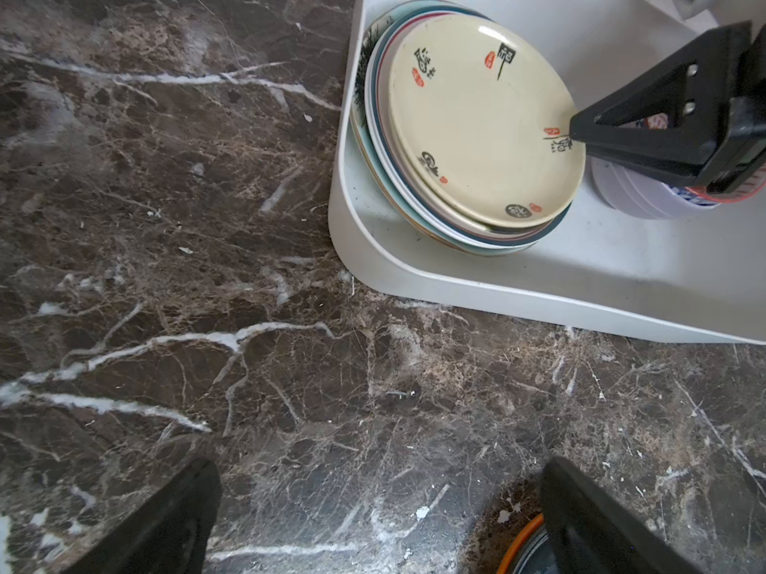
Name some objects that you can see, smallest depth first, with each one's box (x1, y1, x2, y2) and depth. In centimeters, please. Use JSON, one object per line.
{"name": "cream plate", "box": [375, 20, 550, 241], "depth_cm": 21.0}
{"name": "cream plate", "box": [364, 11, 519, 249], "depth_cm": 21.2}
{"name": "stacked bowl", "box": [351, 0, 586, 255], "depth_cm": 23.2}

